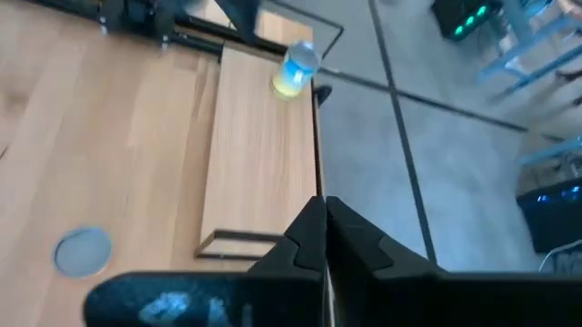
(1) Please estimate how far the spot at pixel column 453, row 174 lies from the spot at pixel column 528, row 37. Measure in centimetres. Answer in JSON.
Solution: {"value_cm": 153.7}
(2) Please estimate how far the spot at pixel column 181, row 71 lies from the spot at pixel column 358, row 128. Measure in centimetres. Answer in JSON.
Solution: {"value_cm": 156.3}
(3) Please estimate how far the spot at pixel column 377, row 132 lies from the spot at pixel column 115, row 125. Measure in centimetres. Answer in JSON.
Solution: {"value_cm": 181.0}
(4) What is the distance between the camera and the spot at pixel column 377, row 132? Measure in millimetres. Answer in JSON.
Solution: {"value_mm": 2051}
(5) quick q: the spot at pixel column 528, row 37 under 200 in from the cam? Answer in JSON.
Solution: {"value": true}
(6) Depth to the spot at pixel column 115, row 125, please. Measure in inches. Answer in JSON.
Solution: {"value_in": 19.2}
